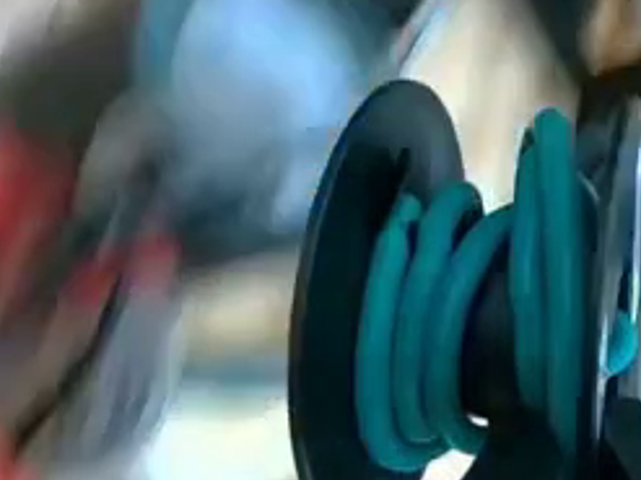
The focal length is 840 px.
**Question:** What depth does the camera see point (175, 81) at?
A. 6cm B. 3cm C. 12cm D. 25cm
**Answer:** D. 25cm

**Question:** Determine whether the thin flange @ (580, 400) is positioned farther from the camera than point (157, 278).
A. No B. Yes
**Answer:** A. No

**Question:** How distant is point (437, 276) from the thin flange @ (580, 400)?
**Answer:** 3cm.

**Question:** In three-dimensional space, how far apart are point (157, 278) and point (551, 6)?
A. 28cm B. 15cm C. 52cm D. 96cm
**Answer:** C. 52cm

